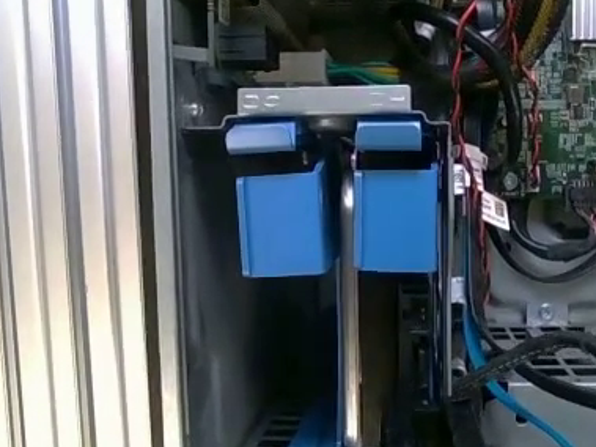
more distant of the point at column 198, row 288 / the point at column 33, row 406: point at column 33, row 406
the point at column 370, row 384 depth estimate (m): 0.17
camera-to-point at column 84, row 195 distance (m): 0.33
